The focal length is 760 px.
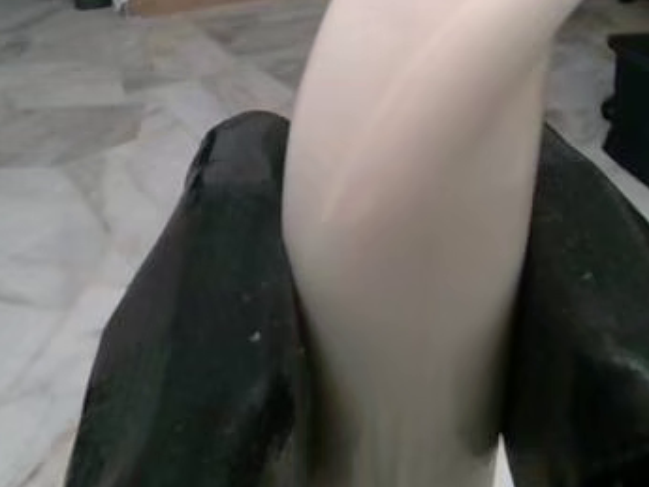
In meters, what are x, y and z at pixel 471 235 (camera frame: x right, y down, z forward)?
(0.011, -0.001, 0.060)

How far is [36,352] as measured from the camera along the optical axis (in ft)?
3.873

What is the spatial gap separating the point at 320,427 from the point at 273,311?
0.015 meters

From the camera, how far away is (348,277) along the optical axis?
62 mm

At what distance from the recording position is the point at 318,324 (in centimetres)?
6.5

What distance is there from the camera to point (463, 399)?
0.232ft

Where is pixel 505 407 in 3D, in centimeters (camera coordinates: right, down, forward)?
(1.7, 1.5, 7.4)

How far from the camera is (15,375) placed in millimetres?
1144

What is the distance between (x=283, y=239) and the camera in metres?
0.065

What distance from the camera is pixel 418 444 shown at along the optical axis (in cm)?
7.3

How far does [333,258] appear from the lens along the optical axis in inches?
2.42
